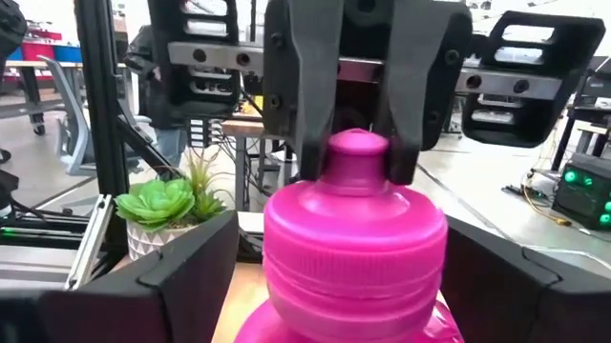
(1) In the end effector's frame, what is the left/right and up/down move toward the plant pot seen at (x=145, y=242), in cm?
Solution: You'd move 20 centimeters left and 16 centimeters down.
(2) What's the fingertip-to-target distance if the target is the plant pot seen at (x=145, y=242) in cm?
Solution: I estimate 34 centimeters.
